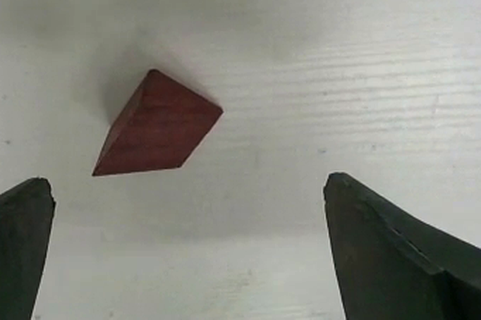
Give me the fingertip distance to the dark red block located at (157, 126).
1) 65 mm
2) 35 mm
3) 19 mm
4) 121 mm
2)
